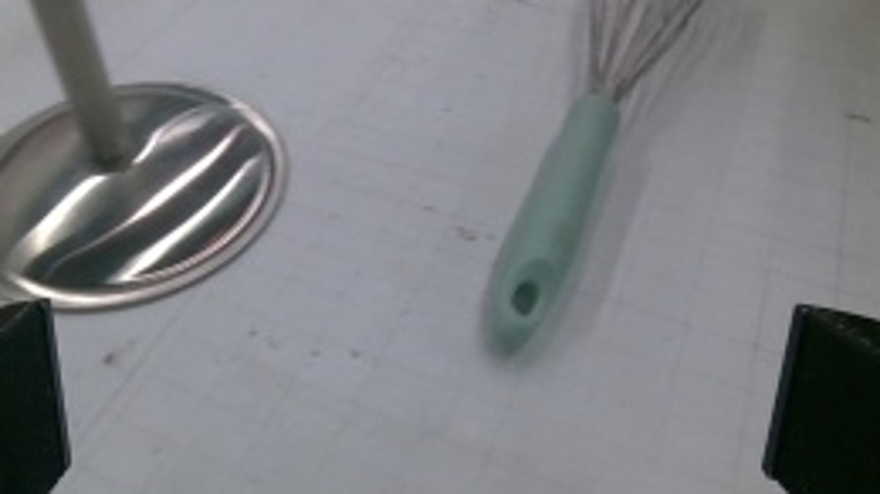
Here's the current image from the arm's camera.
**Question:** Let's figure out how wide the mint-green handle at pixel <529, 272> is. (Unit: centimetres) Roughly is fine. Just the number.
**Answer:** 2

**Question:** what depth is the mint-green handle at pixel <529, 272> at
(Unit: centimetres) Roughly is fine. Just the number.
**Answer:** 26

